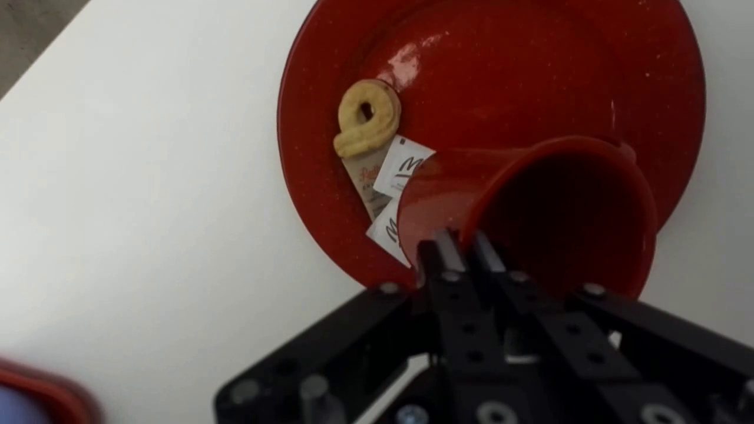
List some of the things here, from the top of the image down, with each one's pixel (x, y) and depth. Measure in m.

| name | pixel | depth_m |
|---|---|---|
| red plate | [486, 73] | 0.274 |
| white paper packet | [404, 155] | 0.289 |
| brown paper packet | [363, 169] | 0.297 |
| white paper packet | [383, 231] | 0.307 |
| red bowl | [65, 401] | 0.437 |

